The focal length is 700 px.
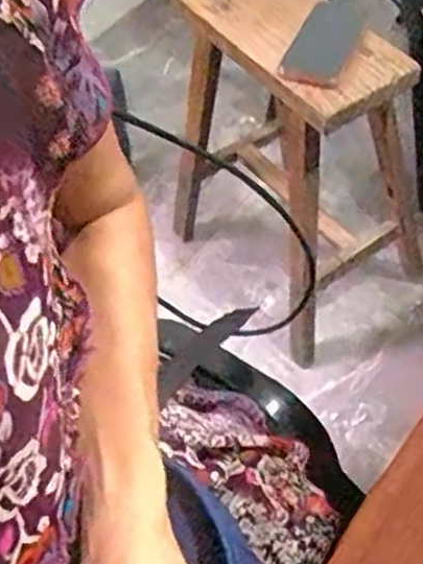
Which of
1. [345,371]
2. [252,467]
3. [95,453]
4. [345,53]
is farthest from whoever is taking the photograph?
[345,371]

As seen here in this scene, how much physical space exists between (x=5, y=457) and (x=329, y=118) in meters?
0.680

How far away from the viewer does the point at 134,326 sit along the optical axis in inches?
15.86

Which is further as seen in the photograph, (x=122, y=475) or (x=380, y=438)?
(x=380, y=438)

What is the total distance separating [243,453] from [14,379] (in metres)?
0.323

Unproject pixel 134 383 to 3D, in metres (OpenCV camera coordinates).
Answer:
(-0.041, 0.055, 0.383)

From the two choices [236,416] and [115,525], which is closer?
[115,525]

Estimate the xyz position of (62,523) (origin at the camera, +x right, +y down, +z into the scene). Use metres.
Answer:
(-0.069, 0.114, 0.337)

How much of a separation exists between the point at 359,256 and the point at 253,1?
453 mm

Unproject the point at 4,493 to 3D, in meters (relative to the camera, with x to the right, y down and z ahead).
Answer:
(-0.085, 0.088, 0.301)

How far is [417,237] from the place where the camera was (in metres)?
1.295

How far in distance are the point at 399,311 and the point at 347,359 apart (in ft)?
0.430

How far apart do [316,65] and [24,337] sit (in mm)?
742

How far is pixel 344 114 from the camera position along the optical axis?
34.57 inches

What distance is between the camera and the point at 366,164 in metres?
1.453

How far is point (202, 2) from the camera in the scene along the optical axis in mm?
1019

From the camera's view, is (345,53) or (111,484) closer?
(111,484)

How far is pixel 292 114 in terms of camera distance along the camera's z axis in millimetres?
955

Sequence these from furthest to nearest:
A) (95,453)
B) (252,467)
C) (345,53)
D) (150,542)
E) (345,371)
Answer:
(345,371) → (345,53) → (252,467) → (95,453) → (150,542)

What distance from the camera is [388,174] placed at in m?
1.121

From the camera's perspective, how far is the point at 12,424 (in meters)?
0.284

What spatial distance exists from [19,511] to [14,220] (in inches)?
5.11

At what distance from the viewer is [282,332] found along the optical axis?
1.272 metres
